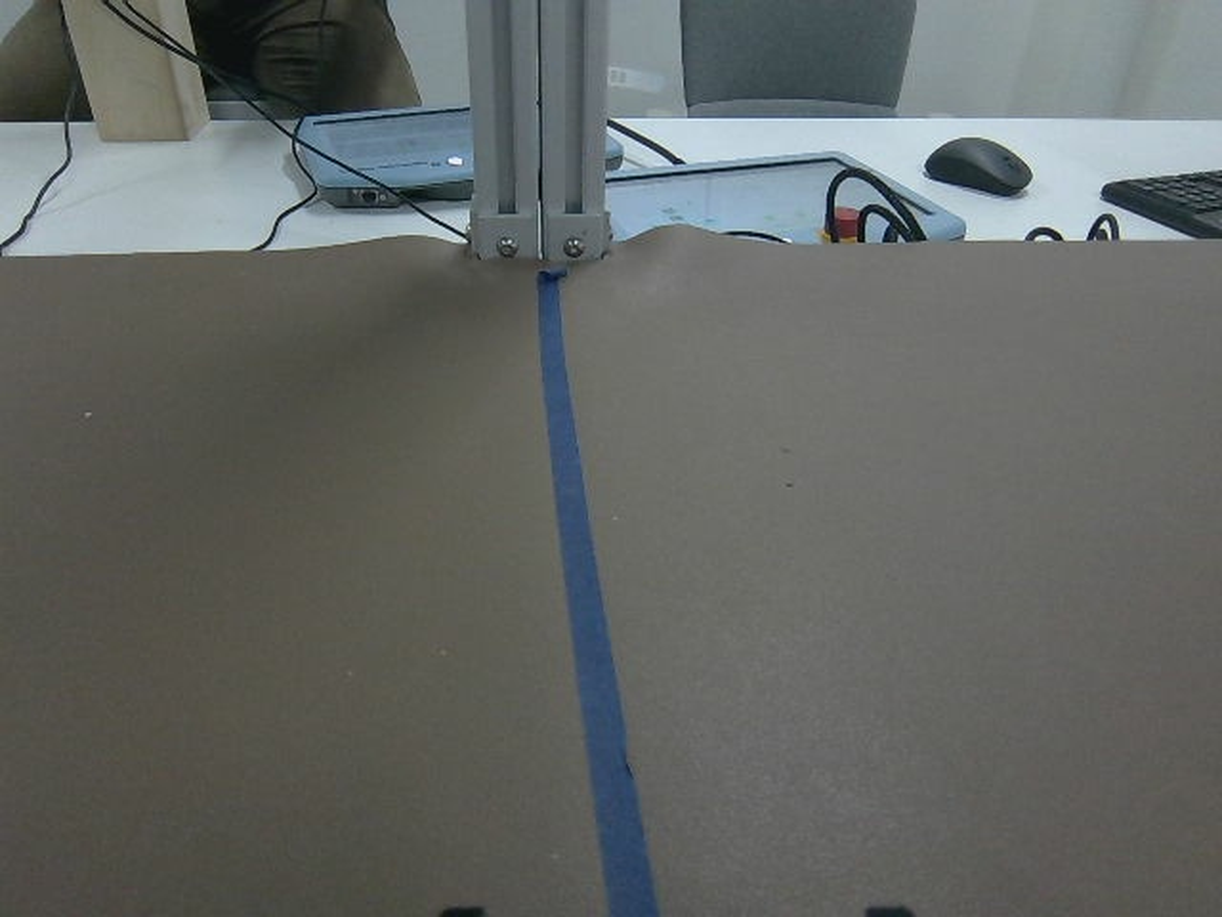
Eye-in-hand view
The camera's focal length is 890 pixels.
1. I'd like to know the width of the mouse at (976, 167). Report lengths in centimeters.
about 5.0 centimeters
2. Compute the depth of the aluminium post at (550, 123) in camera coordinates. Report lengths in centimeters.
about 40.3 centimeters
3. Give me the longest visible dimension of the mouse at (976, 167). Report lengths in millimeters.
about 92 millimeters
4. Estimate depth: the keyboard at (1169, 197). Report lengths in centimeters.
about 78.8 centimeters
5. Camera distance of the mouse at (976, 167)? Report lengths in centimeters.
about 82.6 centimeters
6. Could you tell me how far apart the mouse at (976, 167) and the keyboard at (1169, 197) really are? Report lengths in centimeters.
about 16.7 centimeters
